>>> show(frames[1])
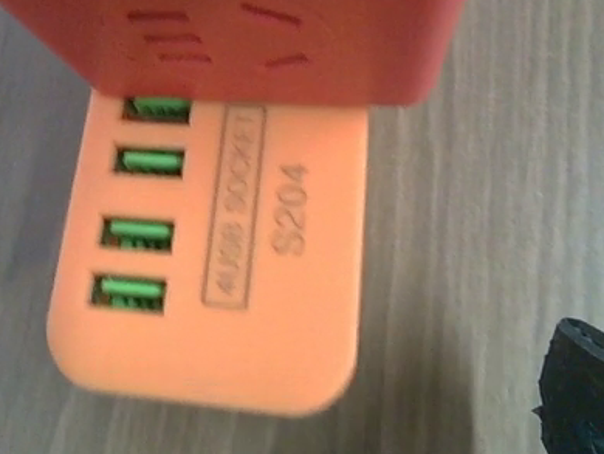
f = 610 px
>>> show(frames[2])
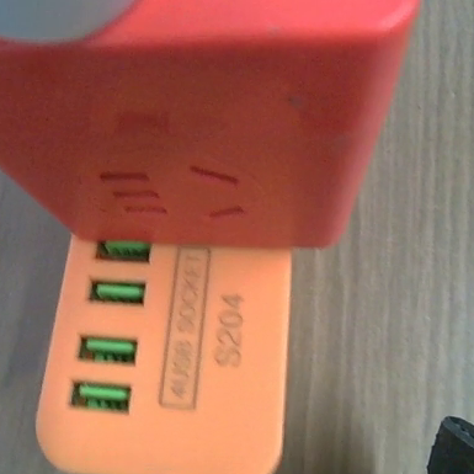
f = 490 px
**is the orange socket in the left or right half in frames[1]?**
left

